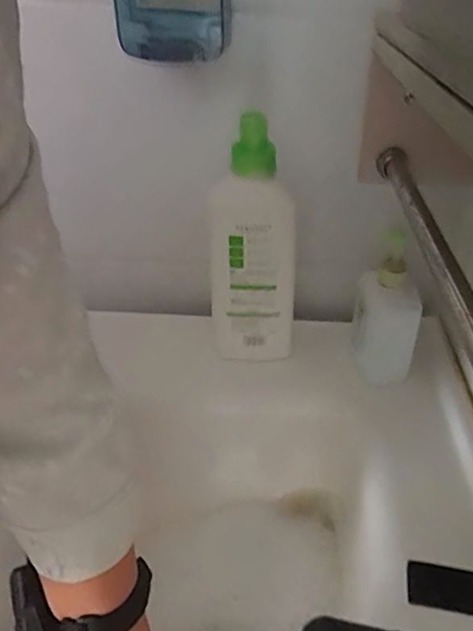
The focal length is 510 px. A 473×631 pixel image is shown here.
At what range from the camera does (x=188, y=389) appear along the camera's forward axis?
26.04 inches

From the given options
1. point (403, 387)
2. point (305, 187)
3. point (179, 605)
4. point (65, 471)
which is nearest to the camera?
point (65, 471)

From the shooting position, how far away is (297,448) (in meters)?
0.576

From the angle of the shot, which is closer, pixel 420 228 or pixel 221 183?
pixel 420 228

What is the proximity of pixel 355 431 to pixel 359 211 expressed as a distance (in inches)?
9.73

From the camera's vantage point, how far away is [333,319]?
0.662 m

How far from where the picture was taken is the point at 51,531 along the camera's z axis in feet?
1.132

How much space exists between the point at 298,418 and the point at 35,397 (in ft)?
1.105

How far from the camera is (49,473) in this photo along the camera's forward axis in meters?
0.339

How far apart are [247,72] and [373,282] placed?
29.7 centimetres

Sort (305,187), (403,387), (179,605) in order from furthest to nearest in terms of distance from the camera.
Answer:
(305,187)
(403,387)
(179,605)

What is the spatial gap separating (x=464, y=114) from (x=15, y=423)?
0.979 feet

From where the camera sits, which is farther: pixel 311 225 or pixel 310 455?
pixel 311 225

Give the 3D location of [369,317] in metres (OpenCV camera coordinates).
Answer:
(0.154, 0.002, 0.572)

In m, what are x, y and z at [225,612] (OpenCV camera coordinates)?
(-0.008, 0.280, 0.484)

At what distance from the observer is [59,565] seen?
35.5cm

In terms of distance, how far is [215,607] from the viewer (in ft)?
1.606

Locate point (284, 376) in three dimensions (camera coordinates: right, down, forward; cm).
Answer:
(6.0, 7.3, 61.1)

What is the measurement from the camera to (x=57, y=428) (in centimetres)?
33.8

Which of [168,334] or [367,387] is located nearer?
[367,387]

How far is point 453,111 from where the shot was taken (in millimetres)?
221

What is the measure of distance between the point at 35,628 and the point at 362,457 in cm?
32.8

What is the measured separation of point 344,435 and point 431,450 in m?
0.095
